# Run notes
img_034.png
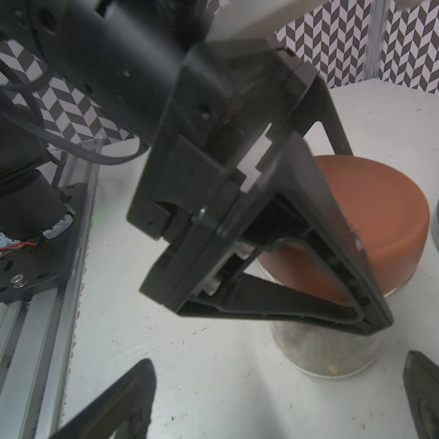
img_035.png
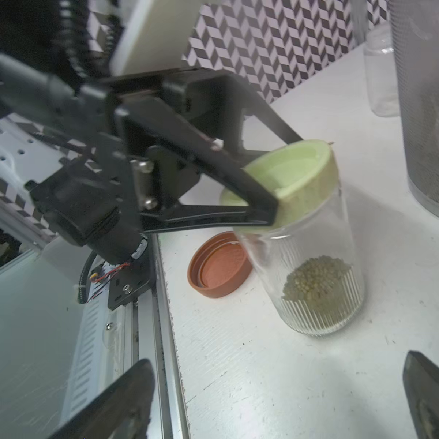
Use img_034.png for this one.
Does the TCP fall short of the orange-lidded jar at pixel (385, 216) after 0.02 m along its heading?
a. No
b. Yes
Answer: b.
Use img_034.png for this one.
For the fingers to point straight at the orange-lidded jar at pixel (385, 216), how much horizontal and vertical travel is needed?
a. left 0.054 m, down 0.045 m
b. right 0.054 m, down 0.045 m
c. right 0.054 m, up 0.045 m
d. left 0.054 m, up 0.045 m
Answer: c.
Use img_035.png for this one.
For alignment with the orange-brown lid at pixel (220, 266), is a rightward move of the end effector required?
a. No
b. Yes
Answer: a.
